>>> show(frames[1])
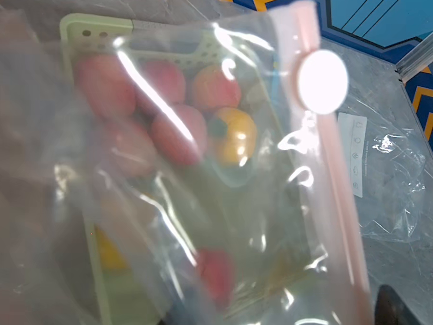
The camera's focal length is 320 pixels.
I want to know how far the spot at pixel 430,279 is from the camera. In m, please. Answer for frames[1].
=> 0.496
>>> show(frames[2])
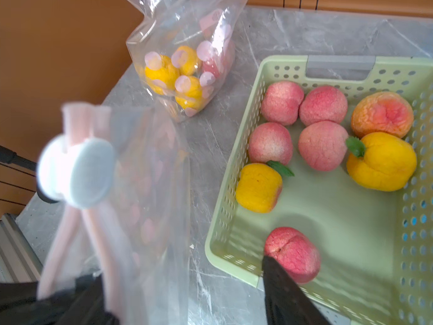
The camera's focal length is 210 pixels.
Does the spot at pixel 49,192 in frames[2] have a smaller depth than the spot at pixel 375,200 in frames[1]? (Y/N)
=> Y
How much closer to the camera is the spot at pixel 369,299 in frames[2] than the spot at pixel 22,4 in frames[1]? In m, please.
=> 0.136
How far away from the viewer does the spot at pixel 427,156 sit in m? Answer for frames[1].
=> 0.648
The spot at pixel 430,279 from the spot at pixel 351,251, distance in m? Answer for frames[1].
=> 0.554
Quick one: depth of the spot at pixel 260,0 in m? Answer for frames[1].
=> 0.612
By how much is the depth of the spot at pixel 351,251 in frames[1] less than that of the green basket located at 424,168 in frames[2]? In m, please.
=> 0.182
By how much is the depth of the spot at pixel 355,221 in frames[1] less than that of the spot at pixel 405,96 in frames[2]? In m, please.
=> 0.228
